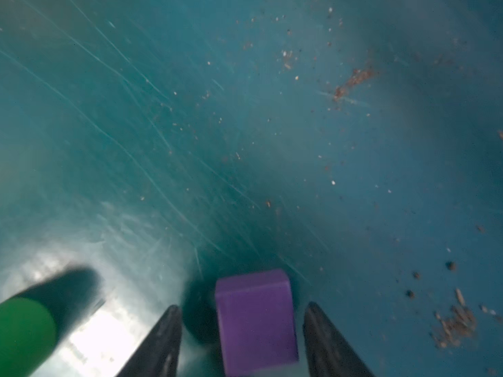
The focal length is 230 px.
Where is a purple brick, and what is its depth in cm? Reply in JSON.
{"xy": [252, 297], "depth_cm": 8.5}
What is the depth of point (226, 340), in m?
0.085
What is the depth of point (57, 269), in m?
0.097
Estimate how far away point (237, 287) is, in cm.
8.8
